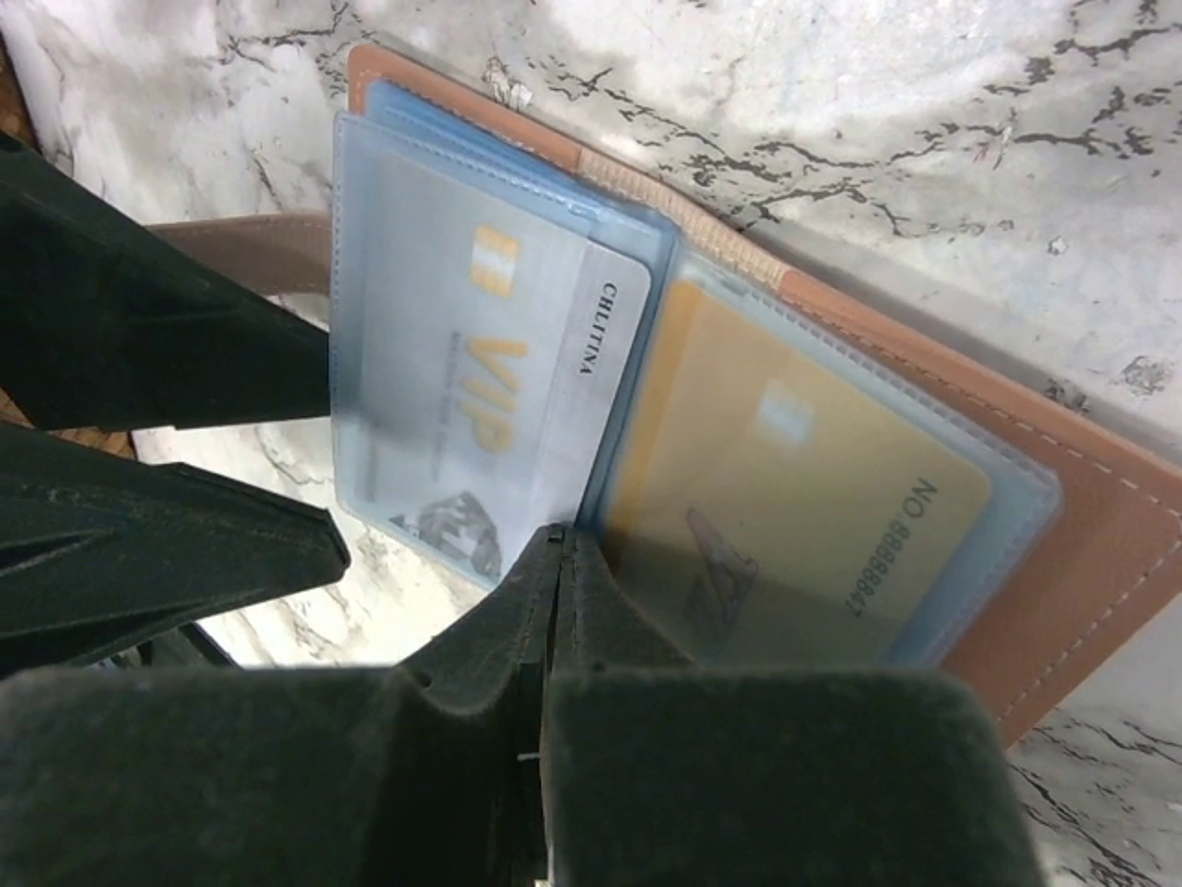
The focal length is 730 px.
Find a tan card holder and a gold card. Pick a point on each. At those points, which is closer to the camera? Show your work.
Tan card holder: at (1101, 571), depth: about 8.7 cm
Gold card: at (785, 516), depth: about 10.9 cm
Depths: 8.7 < 10.9
Closer: tan card holder
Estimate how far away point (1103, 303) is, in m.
0.08
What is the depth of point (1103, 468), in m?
0.08
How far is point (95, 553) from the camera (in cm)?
11.2
